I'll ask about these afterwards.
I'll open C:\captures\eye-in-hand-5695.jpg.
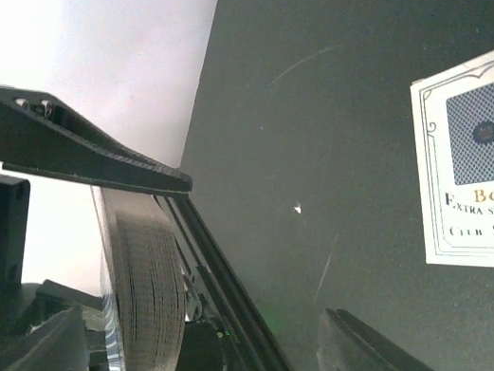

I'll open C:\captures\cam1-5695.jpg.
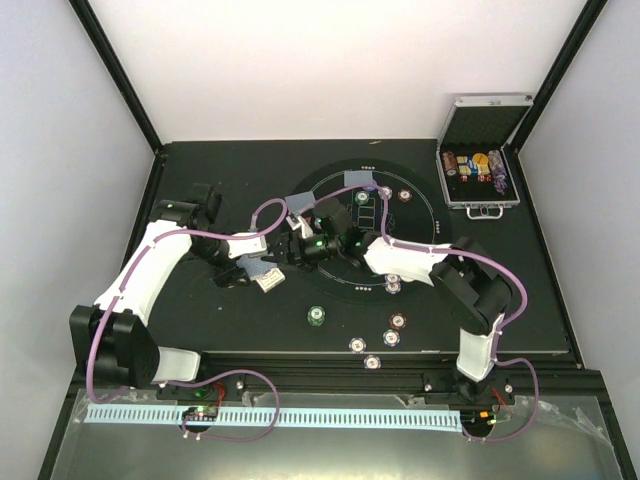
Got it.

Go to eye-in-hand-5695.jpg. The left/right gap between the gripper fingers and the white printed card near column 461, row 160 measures 11.4 cm to the right.
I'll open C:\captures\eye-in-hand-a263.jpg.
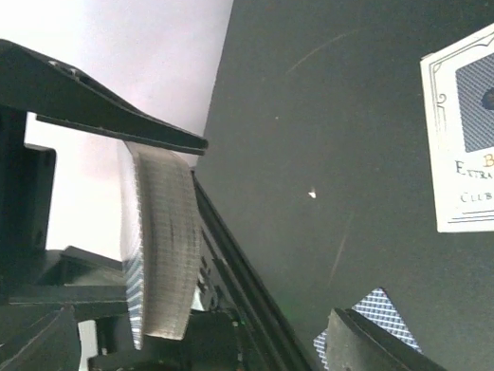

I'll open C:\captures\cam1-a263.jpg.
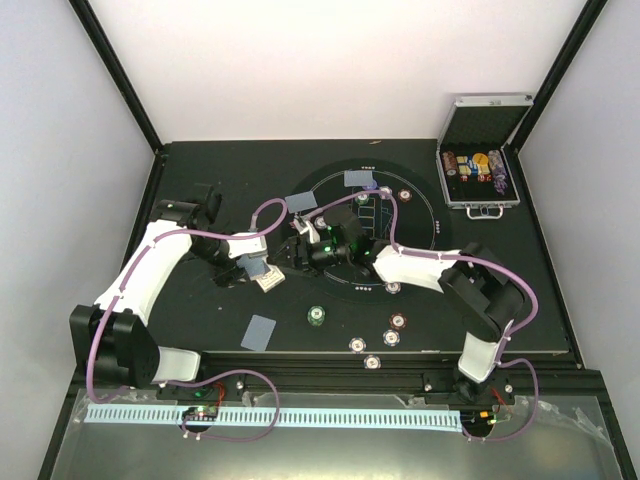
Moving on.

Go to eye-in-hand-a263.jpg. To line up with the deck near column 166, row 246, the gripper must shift left.
